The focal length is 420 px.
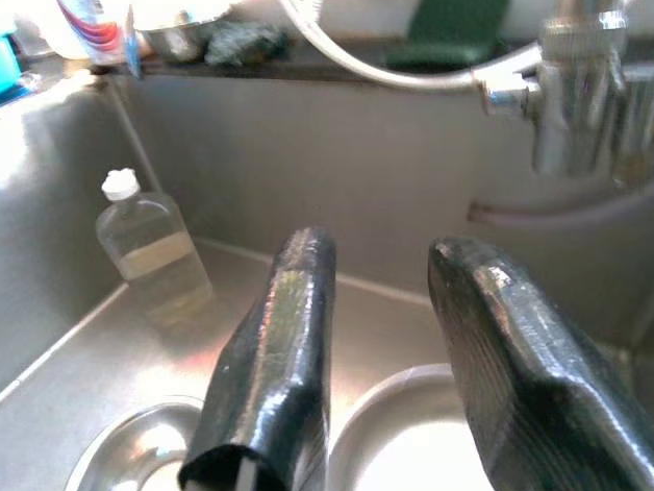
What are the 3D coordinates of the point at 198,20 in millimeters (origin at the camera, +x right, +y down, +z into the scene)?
(-115, -200, 367)

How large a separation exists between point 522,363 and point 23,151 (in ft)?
1.512

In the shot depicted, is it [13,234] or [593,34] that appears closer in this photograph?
[593,34]

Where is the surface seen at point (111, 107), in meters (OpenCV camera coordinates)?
(-0.232, -0.148, 0.445)

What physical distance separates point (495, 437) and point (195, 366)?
40.2 cm

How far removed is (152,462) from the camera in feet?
1.116

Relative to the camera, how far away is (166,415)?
342 millimetres

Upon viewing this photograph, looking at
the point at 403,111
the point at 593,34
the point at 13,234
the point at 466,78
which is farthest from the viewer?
the point at 13,234

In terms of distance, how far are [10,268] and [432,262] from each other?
17.41 inches

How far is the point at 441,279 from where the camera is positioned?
0.287 ft

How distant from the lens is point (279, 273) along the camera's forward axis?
7.2cm

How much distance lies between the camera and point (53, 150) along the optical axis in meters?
0.405

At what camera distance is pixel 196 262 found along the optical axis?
0.446m

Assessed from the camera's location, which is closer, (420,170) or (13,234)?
(420,170)

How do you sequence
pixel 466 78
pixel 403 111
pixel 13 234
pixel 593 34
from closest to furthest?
pixel 593 34
pixel 466 78
pixel 403 111
pixel 13 234

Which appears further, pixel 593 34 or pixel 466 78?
pixel 466 78

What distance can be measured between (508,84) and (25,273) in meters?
0.452

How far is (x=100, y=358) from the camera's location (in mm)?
442

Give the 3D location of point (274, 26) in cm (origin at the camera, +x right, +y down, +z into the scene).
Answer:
(-4.4, -18.3, 34.6)

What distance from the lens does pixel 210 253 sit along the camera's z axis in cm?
53.3

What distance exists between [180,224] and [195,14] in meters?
0.196

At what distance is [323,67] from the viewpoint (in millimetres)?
312

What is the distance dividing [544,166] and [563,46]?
41 millimetres
